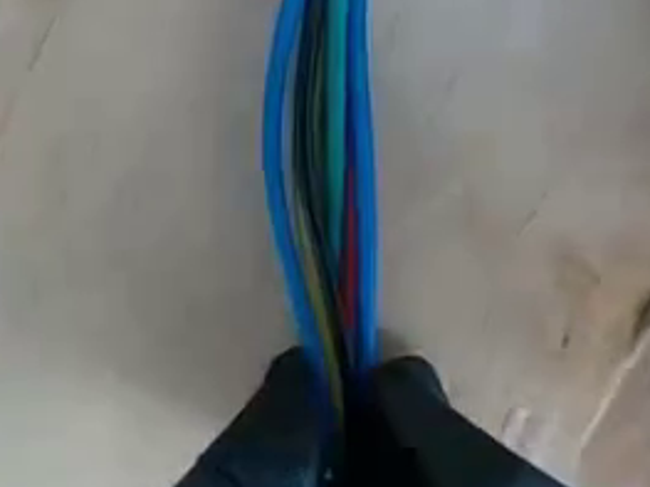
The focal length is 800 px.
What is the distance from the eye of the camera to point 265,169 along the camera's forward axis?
0.297ft

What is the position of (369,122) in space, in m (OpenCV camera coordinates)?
(0.005, -0.013, 0.089)

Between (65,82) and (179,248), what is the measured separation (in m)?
0.022

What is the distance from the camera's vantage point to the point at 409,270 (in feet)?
0.310

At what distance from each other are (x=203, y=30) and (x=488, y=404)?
55mm

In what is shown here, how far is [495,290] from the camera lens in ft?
0.310

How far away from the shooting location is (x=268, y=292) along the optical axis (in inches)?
3.67

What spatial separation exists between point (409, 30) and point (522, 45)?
0.012m

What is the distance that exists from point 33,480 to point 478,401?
0.055m

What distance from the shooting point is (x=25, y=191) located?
0.088 meters

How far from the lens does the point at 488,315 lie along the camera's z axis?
9.5 centimetres

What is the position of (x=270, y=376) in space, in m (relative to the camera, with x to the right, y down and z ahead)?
(-0.007, 0.016, 0.096)

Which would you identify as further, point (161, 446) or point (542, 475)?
point (161, 446)

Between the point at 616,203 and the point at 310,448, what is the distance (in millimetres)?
45

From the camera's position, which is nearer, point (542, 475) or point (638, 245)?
point (542, 475)

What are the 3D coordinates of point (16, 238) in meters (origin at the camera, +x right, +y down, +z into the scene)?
(-0.035, -0.001, 0.089)

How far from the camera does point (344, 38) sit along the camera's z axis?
0.087 metres

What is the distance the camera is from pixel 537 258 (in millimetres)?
94

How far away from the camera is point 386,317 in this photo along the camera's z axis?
9.6cm

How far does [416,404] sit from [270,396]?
1.6 cm
